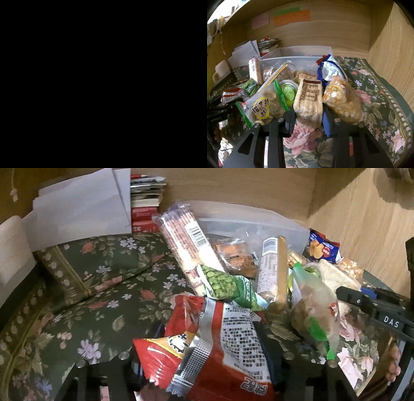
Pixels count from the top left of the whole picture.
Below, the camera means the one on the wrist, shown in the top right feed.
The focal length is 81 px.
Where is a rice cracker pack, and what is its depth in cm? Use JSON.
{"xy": [309, 100], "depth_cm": 10.5}
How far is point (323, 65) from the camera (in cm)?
14.7
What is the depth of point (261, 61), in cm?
23.9
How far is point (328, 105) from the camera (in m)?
0.099
